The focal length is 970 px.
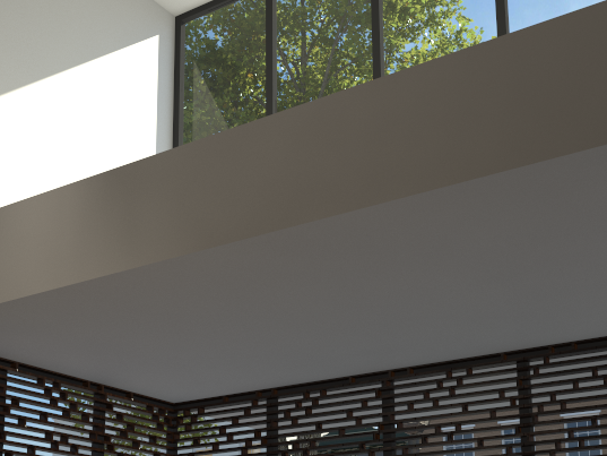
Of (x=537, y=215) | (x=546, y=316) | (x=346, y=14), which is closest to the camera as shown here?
(x=537, y=215)

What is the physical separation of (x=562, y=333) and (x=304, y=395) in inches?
69.3

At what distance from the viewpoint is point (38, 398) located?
19.2 ft

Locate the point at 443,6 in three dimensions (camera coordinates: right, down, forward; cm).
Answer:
(90, -140, 668)

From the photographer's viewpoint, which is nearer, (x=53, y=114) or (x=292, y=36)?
(x=53, y=114)

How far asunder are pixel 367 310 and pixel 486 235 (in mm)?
1043

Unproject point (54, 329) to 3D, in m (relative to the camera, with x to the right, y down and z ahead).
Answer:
(-1.30, 0.53, 5.05)

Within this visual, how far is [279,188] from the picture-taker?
389cm

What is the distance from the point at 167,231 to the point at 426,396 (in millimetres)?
2288

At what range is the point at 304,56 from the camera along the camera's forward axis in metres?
7.21

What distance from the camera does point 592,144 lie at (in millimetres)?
3239

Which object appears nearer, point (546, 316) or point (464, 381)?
point (546, 316)

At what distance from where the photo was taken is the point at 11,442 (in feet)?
17.9

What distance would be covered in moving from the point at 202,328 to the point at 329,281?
97 cm

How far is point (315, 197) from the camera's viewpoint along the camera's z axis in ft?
12.4

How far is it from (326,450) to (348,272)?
2.16 metres

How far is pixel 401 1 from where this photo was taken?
6884 mm

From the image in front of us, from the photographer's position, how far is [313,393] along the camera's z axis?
6.23 metres

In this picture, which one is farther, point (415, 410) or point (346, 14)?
point (346, 14)

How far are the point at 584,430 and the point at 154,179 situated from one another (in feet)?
8.80

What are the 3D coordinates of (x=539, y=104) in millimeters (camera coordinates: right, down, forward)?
(784, -396, 3390)

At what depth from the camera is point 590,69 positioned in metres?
3.33

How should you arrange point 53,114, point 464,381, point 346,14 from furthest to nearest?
point 346,14, point 53,114, point 464,381
